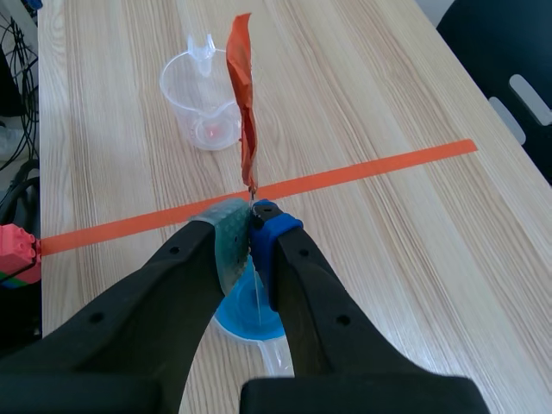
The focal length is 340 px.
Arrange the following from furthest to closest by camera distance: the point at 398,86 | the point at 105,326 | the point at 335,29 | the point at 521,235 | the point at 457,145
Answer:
the point at 335,29 → the point at 398,86 → the point at 457,145 → the point at 521,235 → the point at 105,326

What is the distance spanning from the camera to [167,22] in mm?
504

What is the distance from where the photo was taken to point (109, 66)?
1.509 feet

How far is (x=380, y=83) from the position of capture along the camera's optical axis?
474 millimetres

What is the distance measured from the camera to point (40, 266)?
347 mm

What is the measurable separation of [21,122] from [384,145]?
132.2cm

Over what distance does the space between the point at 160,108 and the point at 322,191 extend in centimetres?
23.4

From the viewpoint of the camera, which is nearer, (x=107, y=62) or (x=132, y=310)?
(x=132, y=310)

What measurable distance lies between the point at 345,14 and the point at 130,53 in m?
0.334

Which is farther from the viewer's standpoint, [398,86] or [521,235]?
[398,86]

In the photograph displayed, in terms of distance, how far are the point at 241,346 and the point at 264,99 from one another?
305 mm

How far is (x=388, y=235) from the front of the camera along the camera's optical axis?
14.86 inches

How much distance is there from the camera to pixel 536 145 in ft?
1.870

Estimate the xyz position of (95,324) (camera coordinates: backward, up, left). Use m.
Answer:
(-0.061, -0.022, 0.034)

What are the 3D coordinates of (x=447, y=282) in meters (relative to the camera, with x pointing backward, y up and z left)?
(-0.359, -0.083, -0.177)

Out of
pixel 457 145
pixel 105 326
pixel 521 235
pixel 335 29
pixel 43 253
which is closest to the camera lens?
pixel 105 326

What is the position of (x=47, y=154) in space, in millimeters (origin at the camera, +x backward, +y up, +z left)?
(-397, 60, 279)

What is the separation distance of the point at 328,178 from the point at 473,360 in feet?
0.789

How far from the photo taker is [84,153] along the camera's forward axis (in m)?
0.400

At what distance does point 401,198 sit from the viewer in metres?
0.398

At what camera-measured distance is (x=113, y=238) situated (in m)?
0.359

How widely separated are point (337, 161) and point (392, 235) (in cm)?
11.0

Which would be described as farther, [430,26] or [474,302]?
[430,26]
